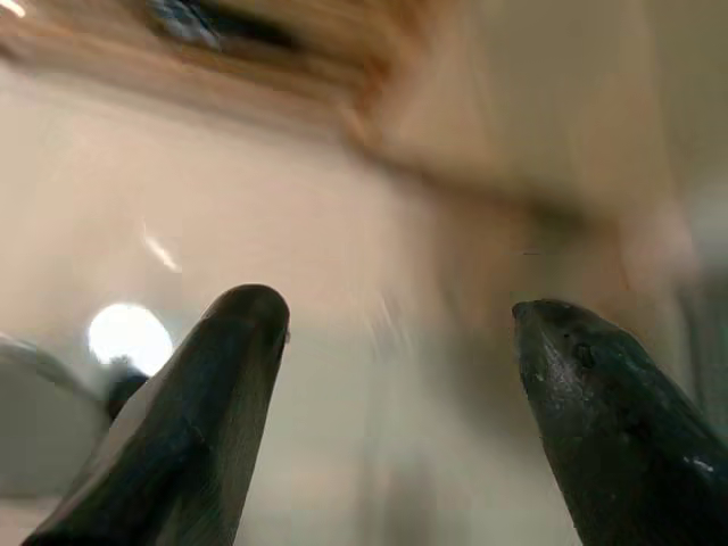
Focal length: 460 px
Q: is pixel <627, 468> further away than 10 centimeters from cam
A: No
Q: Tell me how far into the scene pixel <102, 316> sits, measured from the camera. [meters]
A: 0.614 meters
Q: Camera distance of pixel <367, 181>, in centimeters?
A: 81.7 centimeters
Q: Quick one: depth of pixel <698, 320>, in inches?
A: 34.5 inches
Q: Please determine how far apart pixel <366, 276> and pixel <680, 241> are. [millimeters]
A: 574 millimeters
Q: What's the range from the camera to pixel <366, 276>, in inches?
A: 30.3 inches
